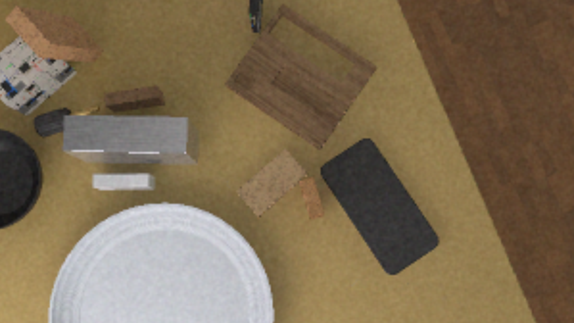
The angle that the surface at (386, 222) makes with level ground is 0°.
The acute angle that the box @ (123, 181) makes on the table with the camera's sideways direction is 0°.
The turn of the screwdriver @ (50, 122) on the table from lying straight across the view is 18°.
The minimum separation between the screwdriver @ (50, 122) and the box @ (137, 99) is 1.4 cm.
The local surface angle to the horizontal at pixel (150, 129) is 0°.
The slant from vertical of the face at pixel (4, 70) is 90°.
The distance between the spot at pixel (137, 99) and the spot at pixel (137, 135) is 7.3 cm.
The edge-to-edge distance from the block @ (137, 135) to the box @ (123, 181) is 1.6 cm.
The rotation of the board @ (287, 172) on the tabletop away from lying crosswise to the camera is 41°.
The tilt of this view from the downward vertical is 8°.
